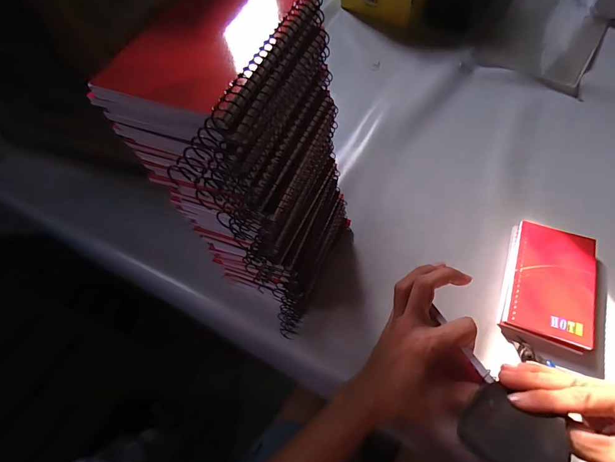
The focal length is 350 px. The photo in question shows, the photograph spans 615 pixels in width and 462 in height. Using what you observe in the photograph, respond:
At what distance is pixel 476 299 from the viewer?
14.92 inches

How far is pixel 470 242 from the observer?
0.42 m

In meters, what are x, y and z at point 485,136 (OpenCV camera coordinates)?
(0.255, -0.134, 0.493)

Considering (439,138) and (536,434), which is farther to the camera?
(439,138)

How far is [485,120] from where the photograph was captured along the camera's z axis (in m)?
0.51

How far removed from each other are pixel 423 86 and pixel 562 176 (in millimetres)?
249

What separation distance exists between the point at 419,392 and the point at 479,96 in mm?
454

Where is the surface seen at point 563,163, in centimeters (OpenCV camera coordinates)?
(34.5, -9.0, 45.4)

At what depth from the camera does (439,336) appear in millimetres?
273

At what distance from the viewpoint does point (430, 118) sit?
0.52m

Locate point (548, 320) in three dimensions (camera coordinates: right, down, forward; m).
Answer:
(0.247, 0.091, 0.340)

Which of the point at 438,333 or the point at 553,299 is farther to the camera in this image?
the point at 553,299

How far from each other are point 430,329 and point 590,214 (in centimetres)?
30.4

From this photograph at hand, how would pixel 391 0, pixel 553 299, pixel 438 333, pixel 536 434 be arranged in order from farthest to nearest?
pixel 391 0 → pixel 553 299 → pixel 438 333 → pixel 536 434

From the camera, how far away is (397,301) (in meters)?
0.31

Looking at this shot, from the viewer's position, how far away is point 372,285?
0.41 meters

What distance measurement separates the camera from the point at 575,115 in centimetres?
49.3

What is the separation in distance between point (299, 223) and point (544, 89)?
1.553ft

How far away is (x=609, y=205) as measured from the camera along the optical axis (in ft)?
1.37

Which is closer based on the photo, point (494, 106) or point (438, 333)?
point (438, 333)

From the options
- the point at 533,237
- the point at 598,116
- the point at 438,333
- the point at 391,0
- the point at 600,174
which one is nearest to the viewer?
the point at 438,333

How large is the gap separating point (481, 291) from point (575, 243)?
0.12 m

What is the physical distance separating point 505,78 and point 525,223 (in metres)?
0.28
